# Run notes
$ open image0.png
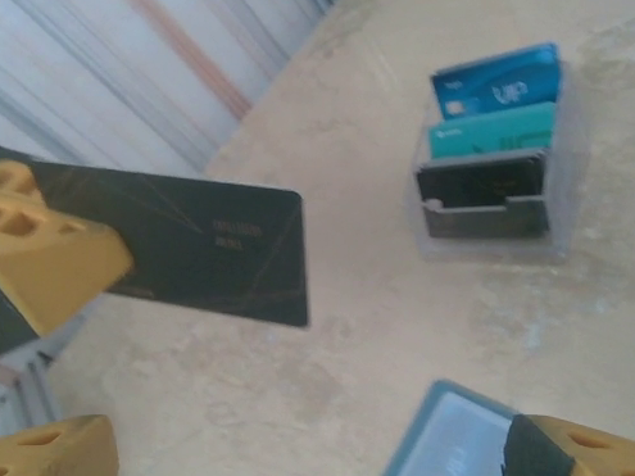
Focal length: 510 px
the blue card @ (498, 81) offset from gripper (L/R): Right 129 millimetres.
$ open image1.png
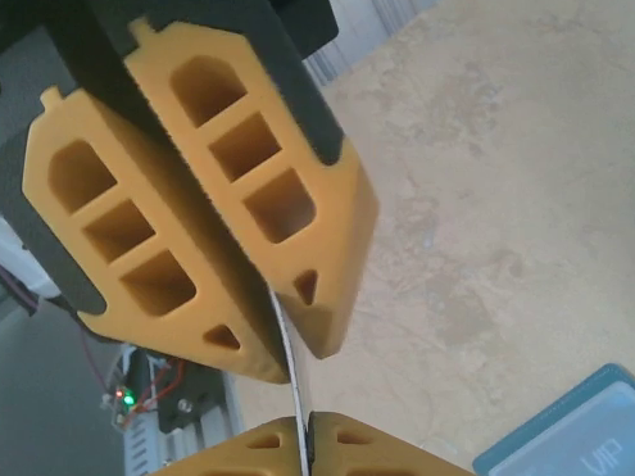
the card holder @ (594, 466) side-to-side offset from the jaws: Right 152 millimetres.
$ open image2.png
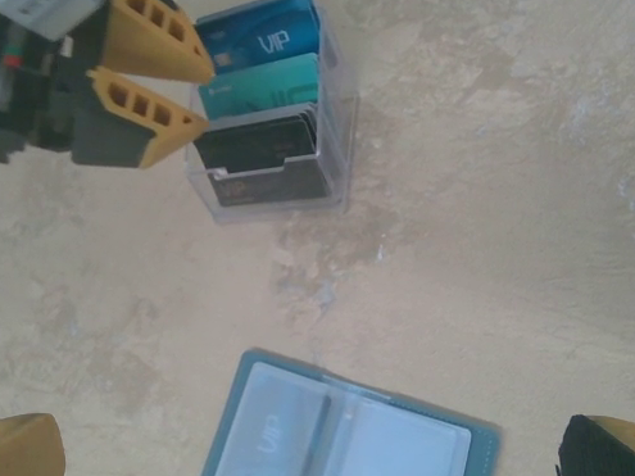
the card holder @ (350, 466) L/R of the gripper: Right.
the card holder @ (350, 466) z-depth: 271 millimetres.
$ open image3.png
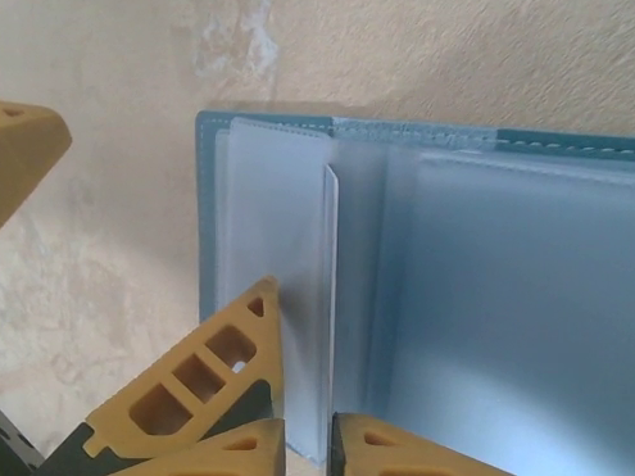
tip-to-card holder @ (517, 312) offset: Right 42 millimetres / up 16 millimetres / forward 18 millimetres.
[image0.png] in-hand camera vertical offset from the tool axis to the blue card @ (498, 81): Up 24 millimetres.
